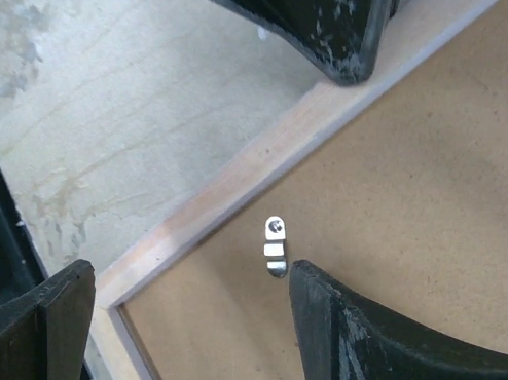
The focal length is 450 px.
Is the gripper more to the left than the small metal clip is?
Yep.
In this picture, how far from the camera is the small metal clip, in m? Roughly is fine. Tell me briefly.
About 0.17 meters from the camera.
